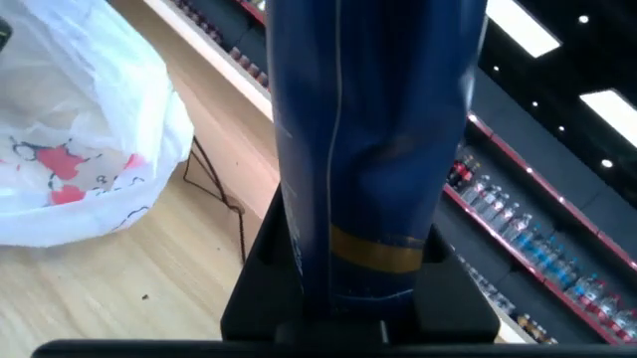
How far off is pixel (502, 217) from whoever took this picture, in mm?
About 1814 millimetres
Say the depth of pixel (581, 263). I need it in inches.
About 71 inches
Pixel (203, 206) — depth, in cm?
About 48 centimetres
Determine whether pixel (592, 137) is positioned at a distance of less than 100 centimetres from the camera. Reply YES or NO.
NO
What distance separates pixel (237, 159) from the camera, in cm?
About 59 centimetres
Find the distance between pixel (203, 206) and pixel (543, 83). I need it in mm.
About 2121 millimetres
